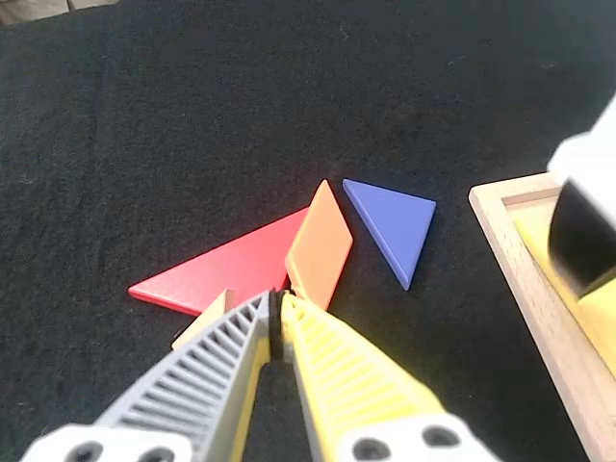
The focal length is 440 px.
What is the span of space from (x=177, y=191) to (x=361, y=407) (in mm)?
174

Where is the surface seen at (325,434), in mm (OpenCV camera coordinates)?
(5, 38, 81)

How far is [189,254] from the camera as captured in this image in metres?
0.210

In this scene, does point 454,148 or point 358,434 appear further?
point 454,148

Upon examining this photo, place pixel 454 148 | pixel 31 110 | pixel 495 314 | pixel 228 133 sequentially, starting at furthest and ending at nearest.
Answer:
pixel 31 110, pixel 228 133, pixel 454 148, pixel 495 314

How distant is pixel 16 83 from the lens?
297 mm

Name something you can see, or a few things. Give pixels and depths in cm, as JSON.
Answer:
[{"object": "large red triangle", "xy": [226, 274], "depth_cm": 20.1}, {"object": "orange parallelogram", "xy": [320, 245], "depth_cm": 19.4}]

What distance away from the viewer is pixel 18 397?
0.181m

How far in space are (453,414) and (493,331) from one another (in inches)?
1.47

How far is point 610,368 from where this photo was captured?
0.162 m

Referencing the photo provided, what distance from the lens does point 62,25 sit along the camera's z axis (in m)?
0.331

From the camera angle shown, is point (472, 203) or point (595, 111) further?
point (595, 111)

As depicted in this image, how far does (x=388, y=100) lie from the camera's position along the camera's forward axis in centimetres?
25.4

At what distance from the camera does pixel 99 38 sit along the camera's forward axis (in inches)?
12.41

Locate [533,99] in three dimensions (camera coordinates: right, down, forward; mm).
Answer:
(131, -70, 244)

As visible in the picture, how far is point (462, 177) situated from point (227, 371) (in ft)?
0.554

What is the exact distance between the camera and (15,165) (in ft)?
0.837

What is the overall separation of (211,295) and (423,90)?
0.168 m
